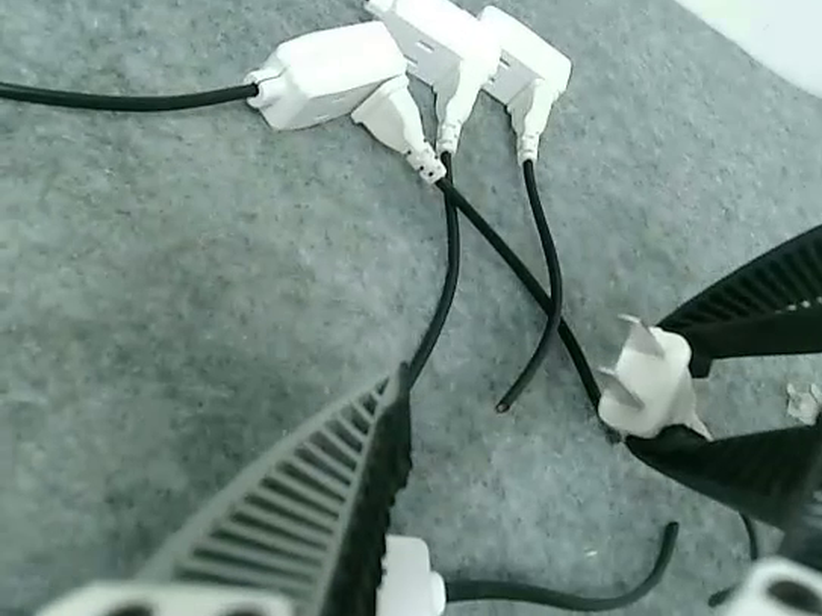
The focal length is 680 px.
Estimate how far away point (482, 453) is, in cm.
22.7
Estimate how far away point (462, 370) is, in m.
0.236
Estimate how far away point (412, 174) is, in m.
0.261
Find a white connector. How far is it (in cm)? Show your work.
Position in the image: (533, 74)
Opposite edges: (524, 27), (533, 160)
Span in the image = sqrt((533 - 524)^2 + (160 - 27)^2) = 133 px
True span: about 6.1 cm
Distance from the camera = focal length * true span / span in the image = 680 * 6.1 / 133 = 31.2 cm
